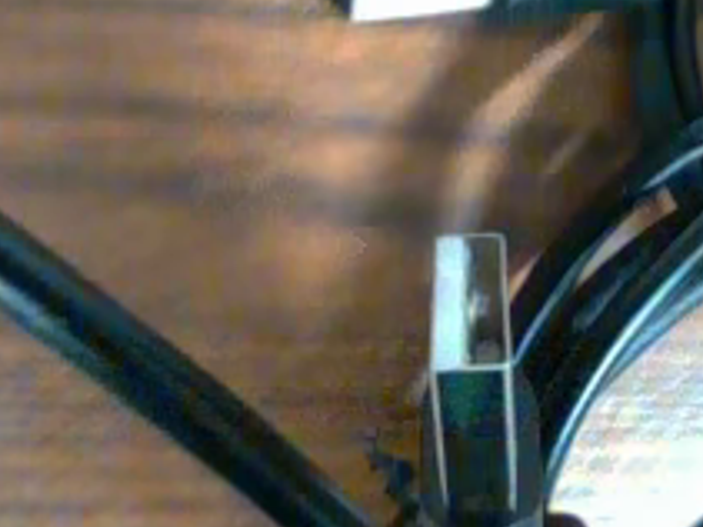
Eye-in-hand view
The estimated depth of pixel (x=601, y=31) from the camera is 10.3 cm.
From the lens, pixel (x=521, y=15) is about 10.1 cm away.
Pixel (x=374, y=338) lies at a distance from pixel (x=504, y=141) of about 2.2 cm.
The segment joining pixel (x=198, y=485) and pixel (x=341, y=215) has a length of 2.7 cm.
Measured from the camera, pixel (x=504, y=141) is 10.2 cm away.
Pixel (x=644, y=91) lies at a distance from pixel (x=521, y=15) of about 1.4 cm.
The distance from the camera to pixel (x=341, y=215) is 10.1 cm.
